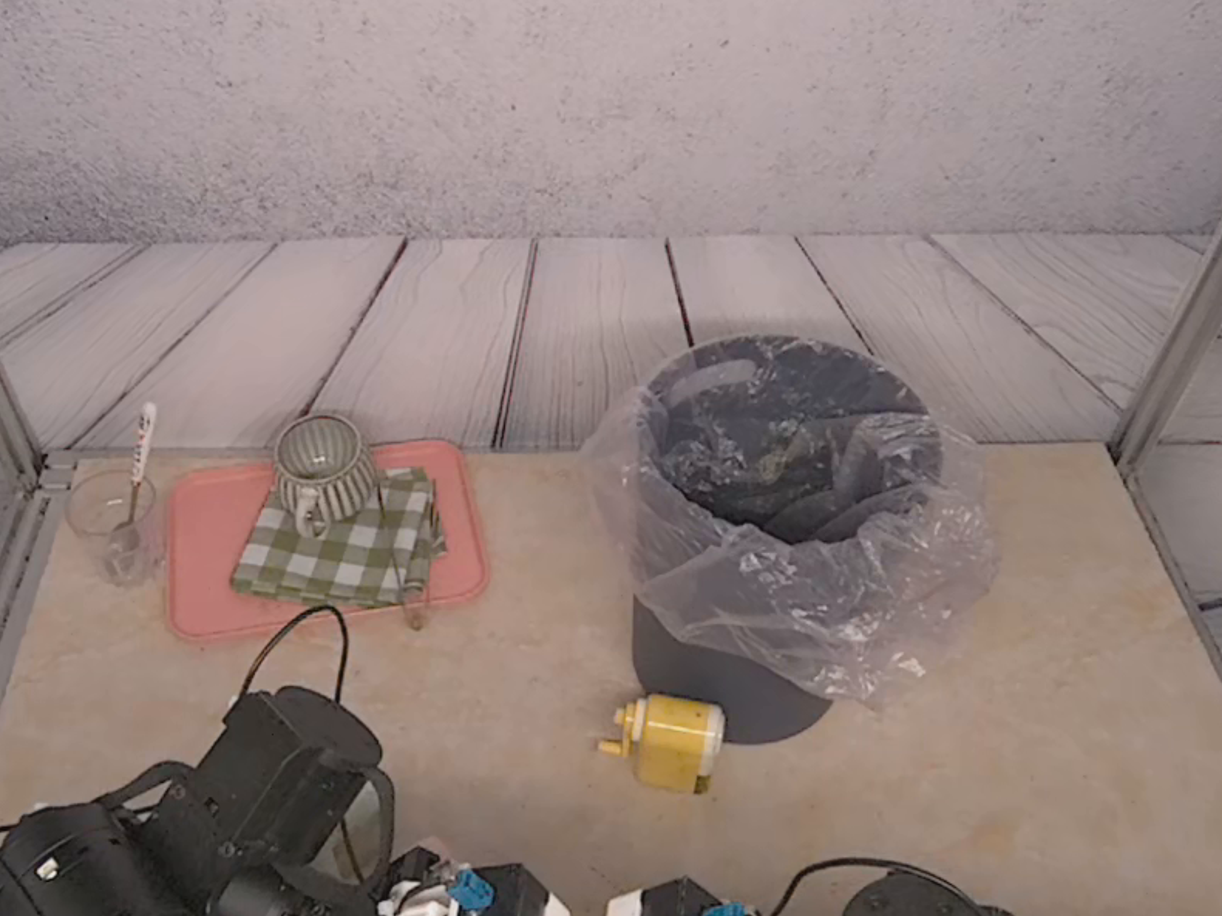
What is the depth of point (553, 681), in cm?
105.3
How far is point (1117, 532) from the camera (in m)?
1.187
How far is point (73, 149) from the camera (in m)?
1.010
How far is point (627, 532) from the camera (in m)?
0.942
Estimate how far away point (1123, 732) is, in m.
1.022
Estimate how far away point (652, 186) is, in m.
1.047
